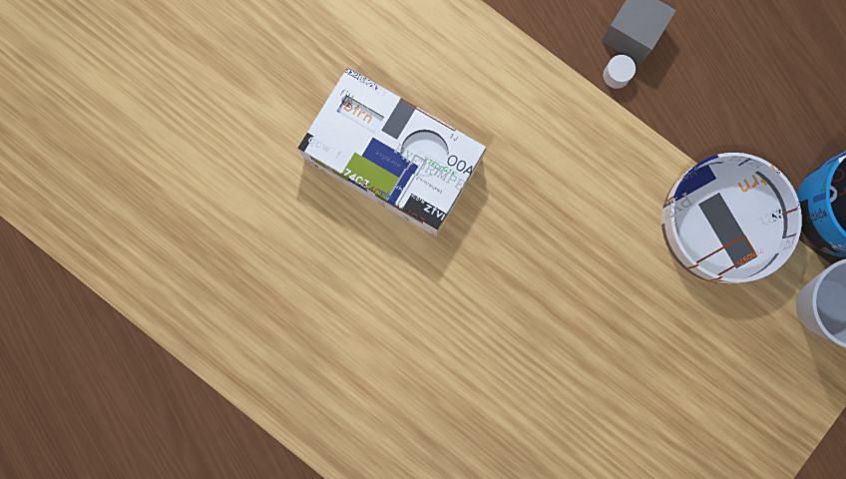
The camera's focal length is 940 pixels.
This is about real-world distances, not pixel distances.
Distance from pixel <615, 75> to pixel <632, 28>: 3.1 cm
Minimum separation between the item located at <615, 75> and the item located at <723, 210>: 6.9 cm
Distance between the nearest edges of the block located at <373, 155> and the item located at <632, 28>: 11.2 cm
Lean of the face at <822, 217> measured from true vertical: 1°
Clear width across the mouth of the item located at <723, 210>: 7.7 cm
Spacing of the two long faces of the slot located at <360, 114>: 1.2 cm
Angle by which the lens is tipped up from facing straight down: 7°
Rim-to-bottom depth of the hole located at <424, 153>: 0.7 cm
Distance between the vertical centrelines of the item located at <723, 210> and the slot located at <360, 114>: 24.0 cm
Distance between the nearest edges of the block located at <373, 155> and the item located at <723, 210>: 12.0 cm
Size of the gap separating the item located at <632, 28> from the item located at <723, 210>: 7.6 cm
